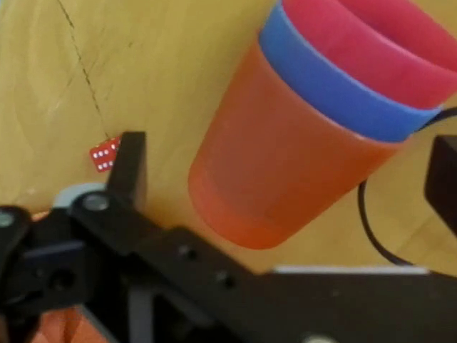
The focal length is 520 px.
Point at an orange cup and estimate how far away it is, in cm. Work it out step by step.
Position in the image: (276, 155)
Endpoints: (212, 120), (331, 203)
Size in pixels = √((331 - 212)² + (203 - 120)²) = 145 px
Physical size ≈ 6.1 cm
Distance = focal length · physical size / size in pixels = 520 · 6.1 / 145 = 21.9 cm
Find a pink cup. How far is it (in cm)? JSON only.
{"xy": [369, 32], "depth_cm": 16.9}
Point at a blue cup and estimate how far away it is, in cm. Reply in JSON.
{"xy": [341, 79], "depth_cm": 17.8}
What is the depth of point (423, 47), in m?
0.21
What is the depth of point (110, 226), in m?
0.11
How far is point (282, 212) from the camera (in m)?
0.22
